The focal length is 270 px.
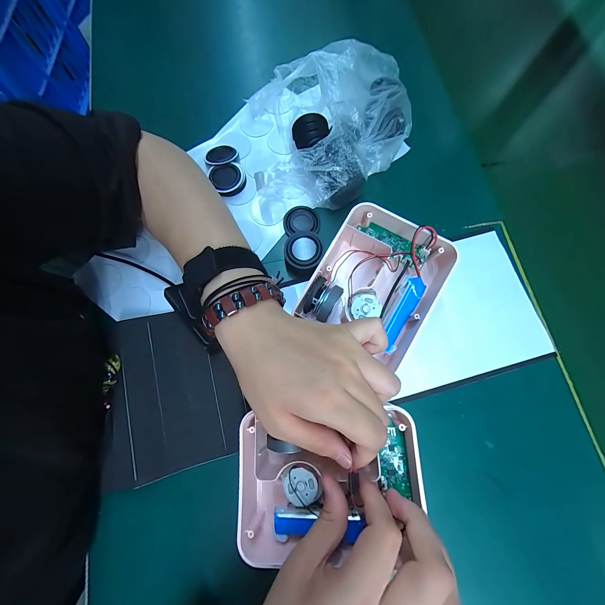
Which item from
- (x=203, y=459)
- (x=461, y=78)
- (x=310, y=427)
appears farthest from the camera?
(x=461, y=78)

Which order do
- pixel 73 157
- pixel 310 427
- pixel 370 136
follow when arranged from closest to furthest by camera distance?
pixel 310 427 < pixel 73 157 < pixel 370 136

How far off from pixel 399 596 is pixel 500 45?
0.817 metres

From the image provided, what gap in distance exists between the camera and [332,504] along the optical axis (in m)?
0.169

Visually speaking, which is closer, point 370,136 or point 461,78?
point 370,136

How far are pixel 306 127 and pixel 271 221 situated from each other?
105 mm

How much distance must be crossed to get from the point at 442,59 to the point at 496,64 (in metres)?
0.116

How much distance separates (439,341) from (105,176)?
0.365 metres

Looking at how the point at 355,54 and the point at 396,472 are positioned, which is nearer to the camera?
the point at 396,472

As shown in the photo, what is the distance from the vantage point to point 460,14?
0.464 metres

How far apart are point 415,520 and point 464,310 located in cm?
22.4

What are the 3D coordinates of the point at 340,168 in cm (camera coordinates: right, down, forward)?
(3.6, -12.7, 25.4)

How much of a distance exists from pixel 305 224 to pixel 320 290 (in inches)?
3.78

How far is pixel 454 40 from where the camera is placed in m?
0.501

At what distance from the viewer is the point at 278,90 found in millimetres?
302

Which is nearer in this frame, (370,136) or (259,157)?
(370,136)

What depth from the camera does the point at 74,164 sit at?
0.634ft

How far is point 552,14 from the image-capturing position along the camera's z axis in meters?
0.482

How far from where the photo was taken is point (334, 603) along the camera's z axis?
0.127 meters

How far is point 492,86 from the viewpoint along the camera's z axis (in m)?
0.579

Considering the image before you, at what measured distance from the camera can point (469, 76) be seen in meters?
0.562

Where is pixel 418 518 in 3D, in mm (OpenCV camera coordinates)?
(67, 124, 154)

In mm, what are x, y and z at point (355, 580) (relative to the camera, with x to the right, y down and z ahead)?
(26, 136, 131)
